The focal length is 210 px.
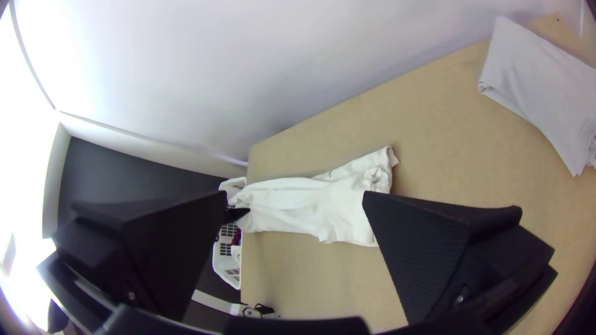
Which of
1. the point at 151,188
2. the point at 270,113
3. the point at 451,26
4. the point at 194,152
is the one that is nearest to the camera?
the point at 451,26

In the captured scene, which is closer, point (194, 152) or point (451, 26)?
point (451, 26)

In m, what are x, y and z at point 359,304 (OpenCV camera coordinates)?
(0.135, 0.358, 0.356)

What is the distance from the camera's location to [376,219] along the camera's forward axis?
0.091 m

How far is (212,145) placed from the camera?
1138 millimetres

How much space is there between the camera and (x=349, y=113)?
54.2 centimetres

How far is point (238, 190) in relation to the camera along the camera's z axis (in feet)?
4.057

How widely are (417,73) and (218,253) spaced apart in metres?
1.315

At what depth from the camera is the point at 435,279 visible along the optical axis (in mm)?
47

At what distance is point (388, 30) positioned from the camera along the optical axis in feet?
1.339

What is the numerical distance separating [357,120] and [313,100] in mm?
248

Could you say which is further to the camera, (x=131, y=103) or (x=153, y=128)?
(x=153, y=128)

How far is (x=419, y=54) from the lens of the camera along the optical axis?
456 millimetres

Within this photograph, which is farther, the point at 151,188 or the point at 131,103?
the point at 151,188

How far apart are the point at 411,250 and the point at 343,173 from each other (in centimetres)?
44.5

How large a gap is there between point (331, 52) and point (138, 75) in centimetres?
61.7

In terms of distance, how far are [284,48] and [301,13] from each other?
0.119m

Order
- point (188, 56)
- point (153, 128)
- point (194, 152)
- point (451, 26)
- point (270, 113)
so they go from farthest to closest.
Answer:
point (194, 152), point (153, 128), point (270, 113), point (188, 56), point (451, 26)

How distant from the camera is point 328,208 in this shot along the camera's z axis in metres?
0.512

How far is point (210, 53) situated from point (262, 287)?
790mm

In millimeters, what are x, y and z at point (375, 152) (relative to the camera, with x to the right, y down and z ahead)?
(161, 22, 430)

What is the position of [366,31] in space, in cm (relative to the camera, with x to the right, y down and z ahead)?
(15.6, -25.4, 42.6)

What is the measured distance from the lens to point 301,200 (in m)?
0.594
